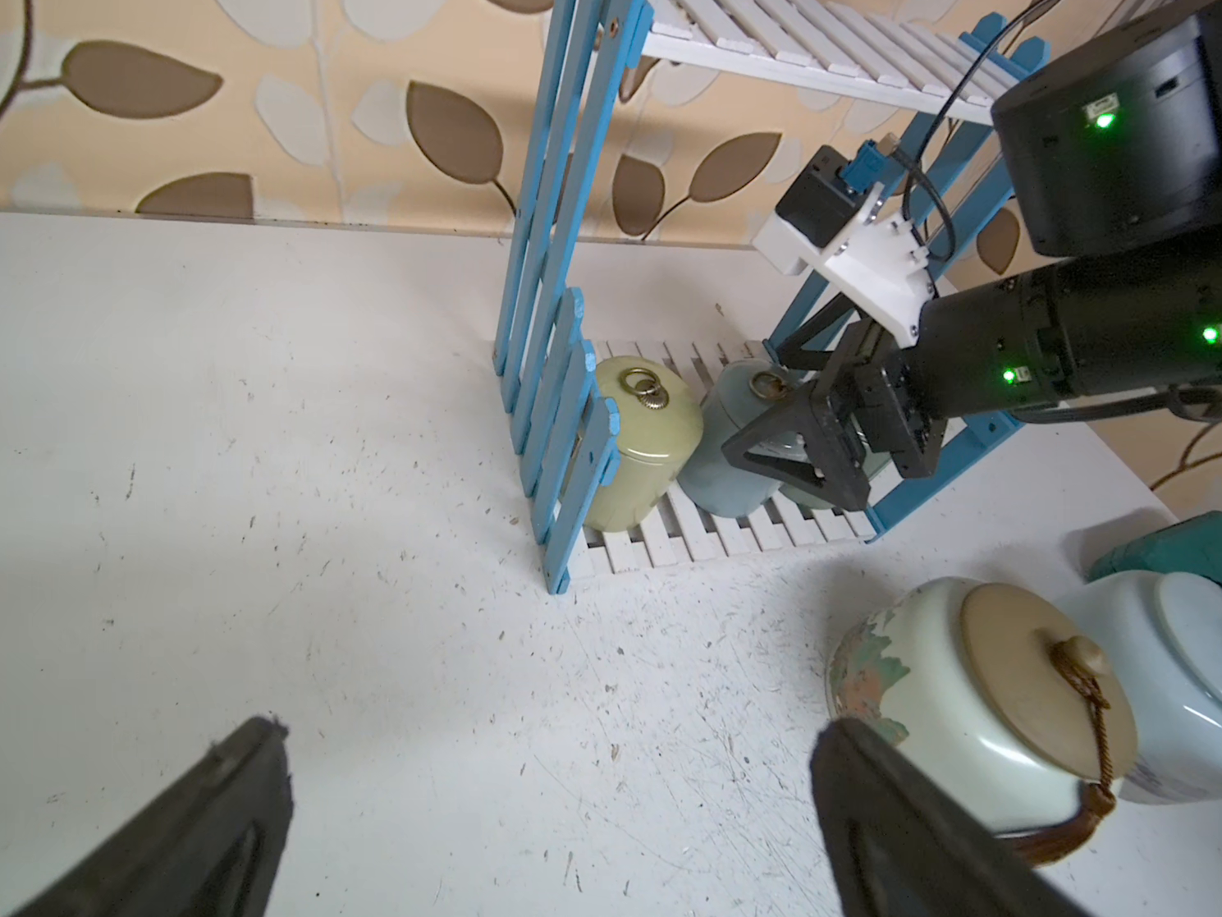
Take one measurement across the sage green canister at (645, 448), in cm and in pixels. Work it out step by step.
Physical size ≈ 10.2 cm
Opposite edges: (640, 521), (652, 361)
Size in pixels = √((652 - 640)² + (521 - 361)²) = 160 px
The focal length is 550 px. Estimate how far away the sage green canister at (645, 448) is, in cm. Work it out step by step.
Distance from the camera = focal length · physical size / size in pixels = 550 · 10.2 / 160 = 35.1 cm
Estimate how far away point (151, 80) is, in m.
0.434
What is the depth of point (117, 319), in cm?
40.8
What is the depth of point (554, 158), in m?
0.301
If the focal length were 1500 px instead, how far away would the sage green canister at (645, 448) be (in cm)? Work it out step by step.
Distance from the camera = focal length · physical size / size in pixels = 1500 · 10.2 / 160 = 95.6 cm
